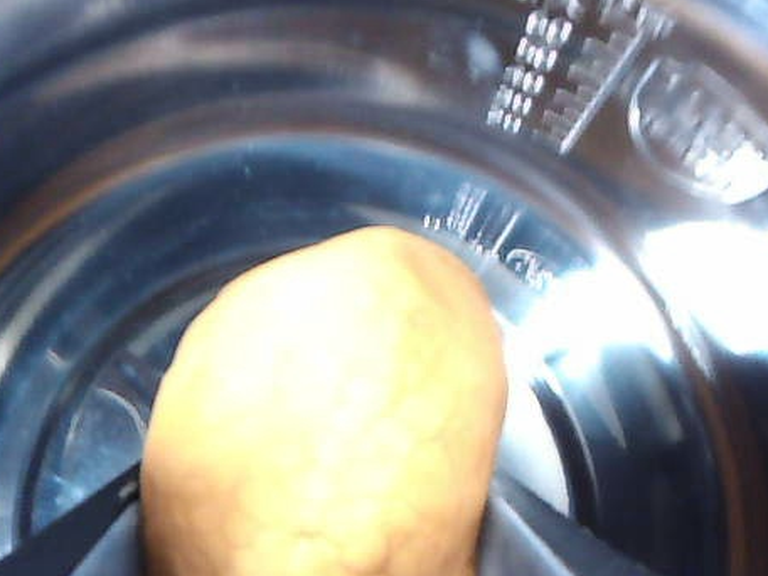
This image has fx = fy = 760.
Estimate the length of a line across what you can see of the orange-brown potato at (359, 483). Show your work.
Real size ≈ 4.9 cm
Edge pixels: (142, 483), (489, 483)
Apparent size = 489 - 142 = 347 px
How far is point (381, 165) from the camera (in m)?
0.158
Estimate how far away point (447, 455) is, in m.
0.100
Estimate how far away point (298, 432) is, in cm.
9.7
